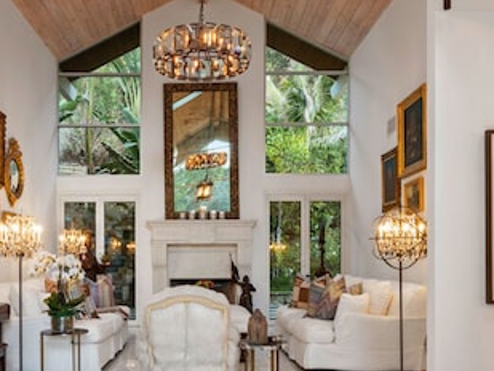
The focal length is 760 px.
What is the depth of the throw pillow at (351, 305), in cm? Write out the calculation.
Opposite edges: (337, 307), (368, 307)
Real span ≈ 30.4 cm
Span in the image = 368 − 337 = 31 px
Depth = focal length × real span / span in the image = 760 × 30.4 / 31 = 745.3 cm
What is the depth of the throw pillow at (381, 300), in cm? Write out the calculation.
Opposite edges: (380, 281), (380, 315)
Real span ≈ 34.8 cm
Span in the image = 315 − 281 = 34 px
Depth = focal length × real span / span in the image = 760 × 34.8 / 34 = 777.9 cm
